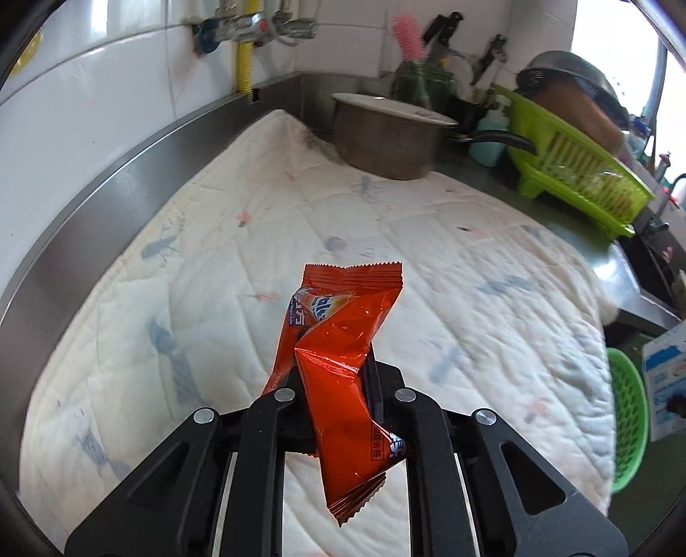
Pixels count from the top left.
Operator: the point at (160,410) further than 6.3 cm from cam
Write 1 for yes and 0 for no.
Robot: 1
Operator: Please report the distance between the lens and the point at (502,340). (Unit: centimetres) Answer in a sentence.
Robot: Along the camera's viewing axis, the point at (502,340) is 19.9 cm out.
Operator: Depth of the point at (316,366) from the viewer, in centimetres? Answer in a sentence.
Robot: In camera coordinates, the point at (316,366) has a depth of 8.4 cm.
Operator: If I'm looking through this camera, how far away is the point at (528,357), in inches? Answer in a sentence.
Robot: In camera coordinates, the point at (528,357) has a depth of 7.4 in.
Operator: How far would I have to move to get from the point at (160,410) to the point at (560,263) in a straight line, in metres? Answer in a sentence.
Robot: The point at (560,263) lies at a distance from the point at (160,410) of about 0.456 m.
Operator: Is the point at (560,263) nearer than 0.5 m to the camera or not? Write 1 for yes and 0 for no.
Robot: 1
